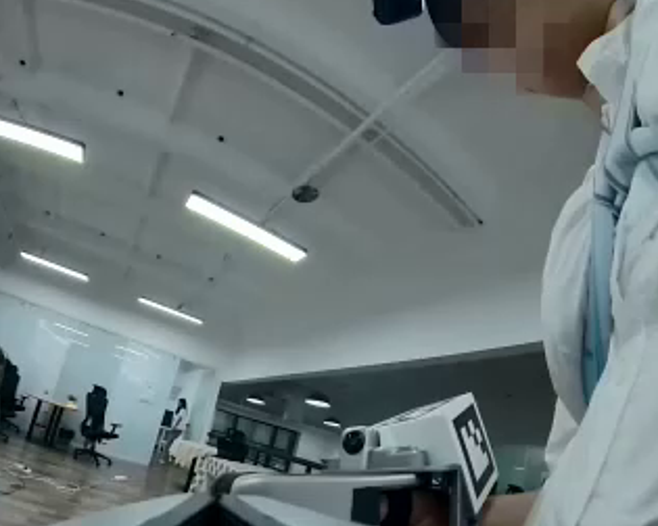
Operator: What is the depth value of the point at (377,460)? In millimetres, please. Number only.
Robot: 169
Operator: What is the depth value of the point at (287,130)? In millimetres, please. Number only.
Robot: 2752
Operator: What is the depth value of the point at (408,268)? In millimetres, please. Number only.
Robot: 3565
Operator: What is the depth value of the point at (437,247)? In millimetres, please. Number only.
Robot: 3386
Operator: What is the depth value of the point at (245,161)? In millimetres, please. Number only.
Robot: 3039
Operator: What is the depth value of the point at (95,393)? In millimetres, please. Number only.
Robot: 3301
